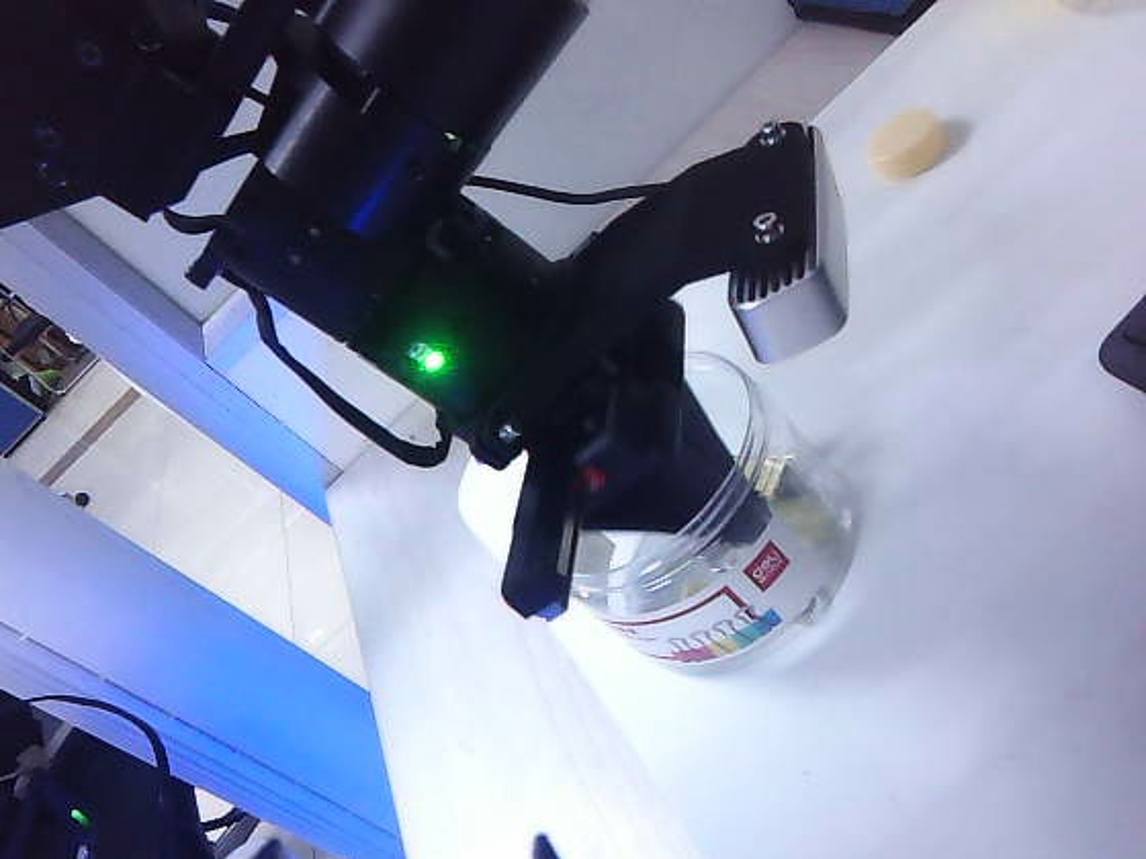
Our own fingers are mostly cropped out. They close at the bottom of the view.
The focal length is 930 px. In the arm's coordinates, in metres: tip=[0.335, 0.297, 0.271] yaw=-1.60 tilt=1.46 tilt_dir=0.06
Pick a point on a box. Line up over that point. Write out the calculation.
Box: pixel (737, 545)
Going straight down, the gripper lands: below the picture
Gap right in the picture: about -0.004 m
Gap up in the picture: about 0.165 m
Picture right, in the arm's axes = (cos(yaw), sin(yaw)) = (cos(-1.60), sin(-1.60)) = (-0.029, -1.000)
Picture up, in the arm's axes = (-sin(yaw), cos(yaw)) = (1.000, -0.029)
Move = gap right * picture right + gap up * picture up = -0.004 * (-0.029, -1.000) + 0.165 * (1.000, -0.029) = (0.165, -0.001) m
Goal = tip + move = (0.335, 0.297) + (0.165, -0.001) = (0.500, 0.296) m
Distance to move = sqrt(0.165^2 + (-0.001)^2) = 0.165 m
Lined up to begin with (within 0.02 m)? 0.165 >= 0.02, so no
